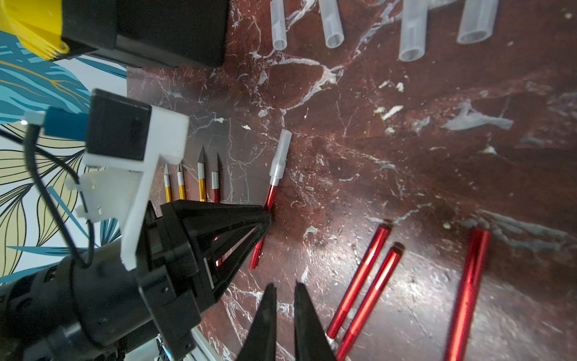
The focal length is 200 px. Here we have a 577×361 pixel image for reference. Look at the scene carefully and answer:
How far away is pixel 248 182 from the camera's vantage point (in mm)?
224

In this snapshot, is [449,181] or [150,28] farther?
[150,28]

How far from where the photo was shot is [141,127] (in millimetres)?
109

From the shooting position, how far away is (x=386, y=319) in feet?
0.46

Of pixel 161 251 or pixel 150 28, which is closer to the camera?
pixel 161 251

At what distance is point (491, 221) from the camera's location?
103 millimetres

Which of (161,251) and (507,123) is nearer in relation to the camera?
(507,123)

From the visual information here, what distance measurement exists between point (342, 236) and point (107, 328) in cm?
15.9

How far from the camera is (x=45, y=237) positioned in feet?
1.59

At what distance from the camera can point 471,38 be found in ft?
0.34

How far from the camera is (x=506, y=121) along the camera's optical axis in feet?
0.32

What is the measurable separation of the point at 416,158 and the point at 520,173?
0.04 m

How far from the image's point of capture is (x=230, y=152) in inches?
9.56

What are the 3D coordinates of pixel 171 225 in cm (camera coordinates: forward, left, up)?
(14.2, 7.8, -3.2)

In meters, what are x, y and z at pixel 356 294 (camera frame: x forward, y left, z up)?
(0.145, -0.053, -0.078)

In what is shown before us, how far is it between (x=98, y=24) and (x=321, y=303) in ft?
0.86

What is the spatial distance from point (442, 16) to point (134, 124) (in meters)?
0.18
